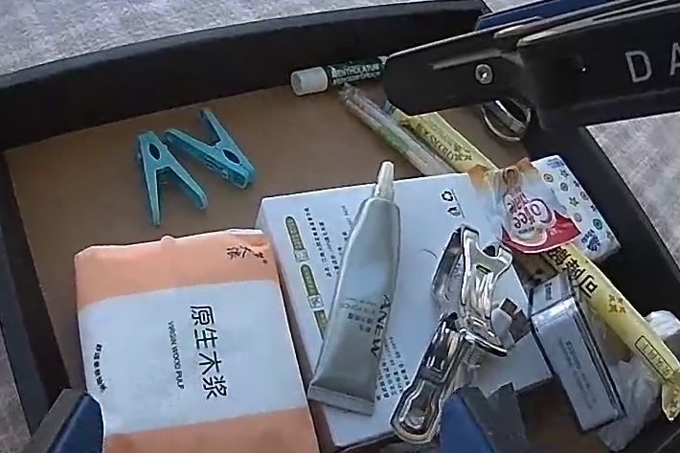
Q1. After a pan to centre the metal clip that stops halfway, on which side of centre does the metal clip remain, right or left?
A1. right

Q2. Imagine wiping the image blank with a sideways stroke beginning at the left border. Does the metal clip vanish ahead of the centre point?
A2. no

